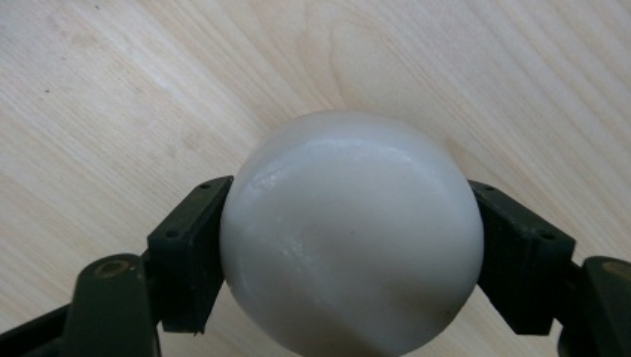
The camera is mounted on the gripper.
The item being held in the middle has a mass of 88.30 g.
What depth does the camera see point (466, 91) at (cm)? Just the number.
13.7
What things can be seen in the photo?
round whitish object, black gripper fingers, wood-grain surface
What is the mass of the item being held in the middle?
The item being held has a mass of 88.30 g.
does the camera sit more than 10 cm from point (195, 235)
No.
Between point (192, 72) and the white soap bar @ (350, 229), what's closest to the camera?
white soap bar @ (350, 229)
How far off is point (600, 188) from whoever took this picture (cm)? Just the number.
14.8
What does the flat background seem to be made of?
It seems to be made of light wood or a wood-effect laminate.
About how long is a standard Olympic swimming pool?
A standard Olympic swimming pool is 50 metres long.
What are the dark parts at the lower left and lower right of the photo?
gripper fingers
